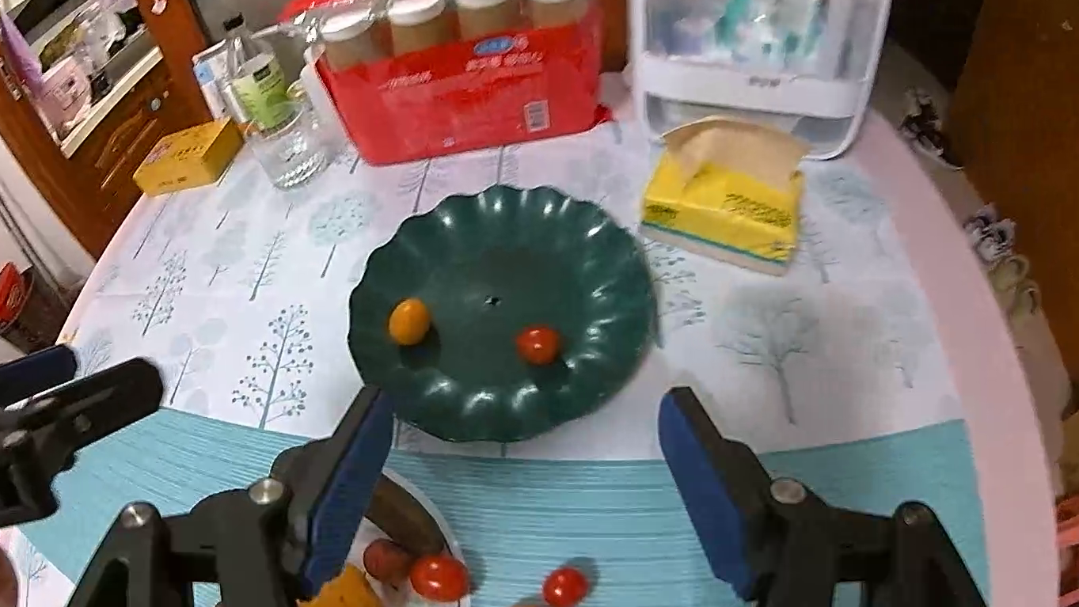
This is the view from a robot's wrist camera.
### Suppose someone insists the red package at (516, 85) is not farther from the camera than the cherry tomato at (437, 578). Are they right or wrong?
Wrong.

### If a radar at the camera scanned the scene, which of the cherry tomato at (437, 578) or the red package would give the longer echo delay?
The red package.

